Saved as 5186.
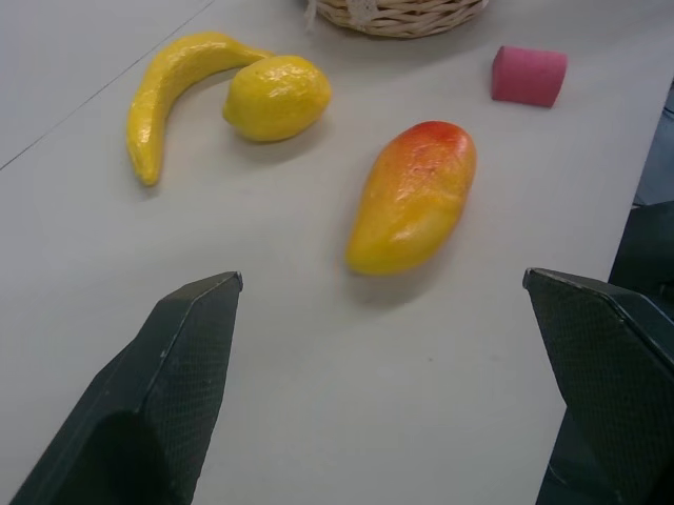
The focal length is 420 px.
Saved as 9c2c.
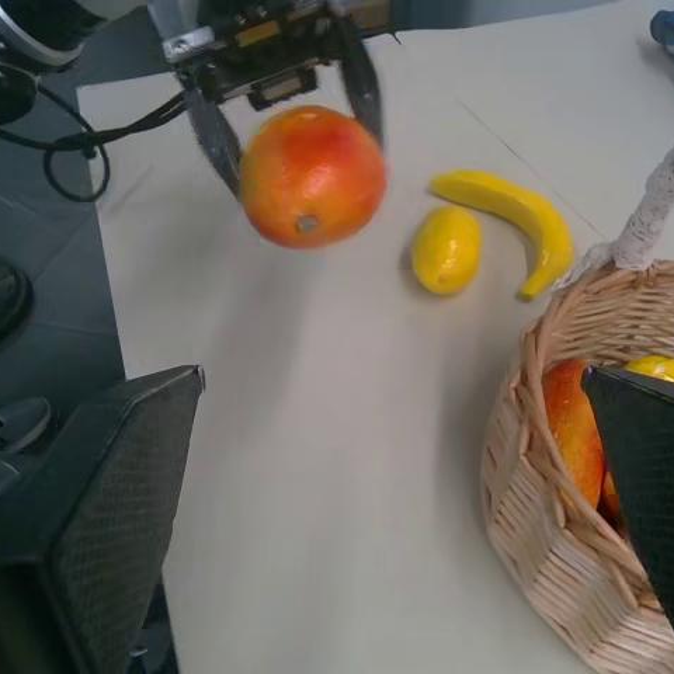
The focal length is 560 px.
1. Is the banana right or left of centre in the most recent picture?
Right
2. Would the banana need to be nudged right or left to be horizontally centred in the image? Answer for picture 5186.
Right
